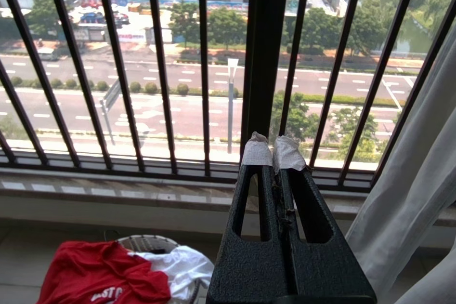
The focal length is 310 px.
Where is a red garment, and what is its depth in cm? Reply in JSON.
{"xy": [102, 287], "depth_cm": 83.2}
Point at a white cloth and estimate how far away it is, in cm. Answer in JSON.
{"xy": [184, 264], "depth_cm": 90.8}
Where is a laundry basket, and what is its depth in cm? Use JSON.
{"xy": [137, 242], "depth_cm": 99.8}
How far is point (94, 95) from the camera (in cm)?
105.0
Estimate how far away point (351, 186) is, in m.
1.217
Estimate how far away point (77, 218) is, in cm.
132.2
